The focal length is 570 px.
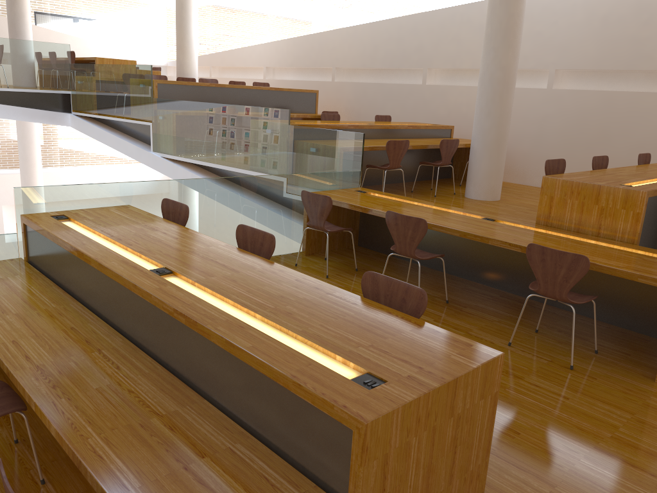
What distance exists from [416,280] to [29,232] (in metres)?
2.97

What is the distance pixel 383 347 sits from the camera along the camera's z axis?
2105 millimetres

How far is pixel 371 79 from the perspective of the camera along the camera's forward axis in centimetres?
1060

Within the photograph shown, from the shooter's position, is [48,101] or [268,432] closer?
[268,432]

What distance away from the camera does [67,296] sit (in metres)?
3.27

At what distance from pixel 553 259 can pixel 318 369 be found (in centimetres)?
203

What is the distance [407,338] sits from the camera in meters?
2.20

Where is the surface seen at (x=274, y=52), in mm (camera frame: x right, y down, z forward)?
(-1145, -4135, 12163)

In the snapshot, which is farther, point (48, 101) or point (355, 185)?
point (48, 101)

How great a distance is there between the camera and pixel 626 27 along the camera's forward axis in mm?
7152

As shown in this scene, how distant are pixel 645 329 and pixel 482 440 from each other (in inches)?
96.5

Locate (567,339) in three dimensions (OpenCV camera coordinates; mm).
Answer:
(1608, 624, 3828)

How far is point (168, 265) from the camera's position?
2.92 m

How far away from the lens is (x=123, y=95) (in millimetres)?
8671

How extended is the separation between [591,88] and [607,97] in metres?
0.39

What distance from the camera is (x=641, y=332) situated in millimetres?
3996

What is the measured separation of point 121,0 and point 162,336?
14.5 metres

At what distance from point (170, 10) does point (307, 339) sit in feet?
50.2

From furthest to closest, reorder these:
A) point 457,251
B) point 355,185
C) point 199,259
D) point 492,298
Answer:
1. point 355,185
2. point 457,251
3. point 492,298
4. point 199,259

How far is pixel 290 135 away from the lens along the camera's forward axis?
252 inches

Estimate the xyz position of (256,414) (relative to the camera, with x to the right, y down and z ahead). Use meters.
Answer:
(-0.26, 0.60, 2.05)

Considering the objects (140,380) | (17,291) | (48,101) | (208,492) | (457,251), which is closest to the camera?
(208,492)
